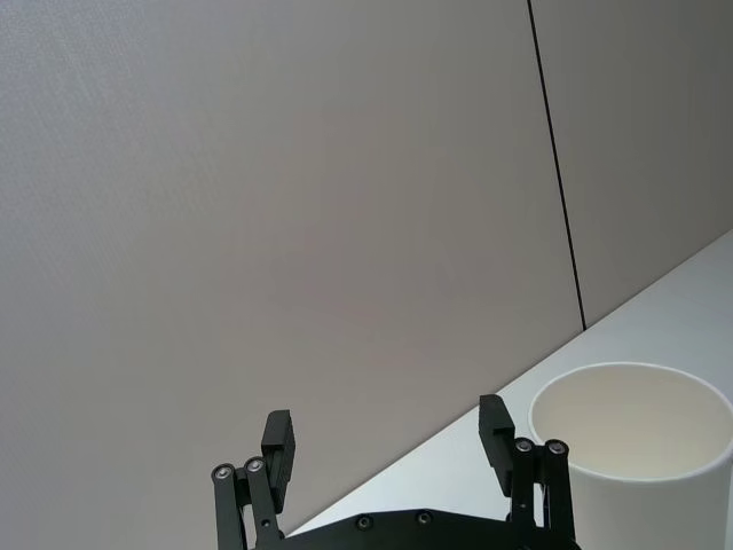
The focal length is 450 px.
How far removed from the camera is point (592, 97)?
17.96 inches

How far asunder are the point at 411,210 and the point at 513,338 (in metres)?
0.178

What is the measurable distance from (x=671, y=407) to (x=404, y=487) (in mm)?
215

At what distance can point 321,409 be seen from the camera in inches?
13.97

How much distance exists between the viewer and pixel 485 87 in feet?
1.280

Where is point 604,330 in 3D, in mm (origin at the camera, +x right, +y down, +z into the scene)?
(258, 68, 490)

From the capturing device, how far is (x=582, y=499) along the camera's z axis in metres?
0.193

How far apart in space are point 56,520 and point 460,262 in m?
0.342

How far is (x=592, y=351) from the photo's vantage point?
0.462 metres

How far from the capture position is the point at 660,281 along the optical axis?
1.818 ft

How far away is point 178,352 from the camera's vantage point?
11.69 inches

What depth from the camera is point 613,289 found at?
51.7 centimetres

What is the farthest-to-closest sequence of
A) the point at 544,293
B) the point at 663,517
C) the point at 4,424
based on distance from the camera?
1. the point at 544,293
2. the point at 4,424
3. the point at 663,517

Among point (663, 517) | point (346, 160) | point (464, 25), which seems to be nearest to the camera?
point (663, 517)

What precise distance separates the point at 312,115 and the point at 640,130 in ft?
1.288

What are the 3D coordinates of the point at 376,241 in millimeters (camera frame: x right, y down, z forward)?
(6, -22, 359)

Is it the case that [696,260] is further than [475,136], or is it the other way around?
[696,260]

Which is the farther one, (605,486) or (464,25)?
(464,25)

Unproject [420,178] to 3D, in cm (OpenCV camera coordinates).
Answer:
(4.3, -7.4, 37.1)

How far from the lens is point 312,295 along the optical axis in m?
0.338

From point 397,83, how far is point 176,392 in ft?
0.908

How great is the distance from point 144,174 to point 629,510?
30.2cm

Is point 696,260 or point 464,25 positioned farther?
point 696,260
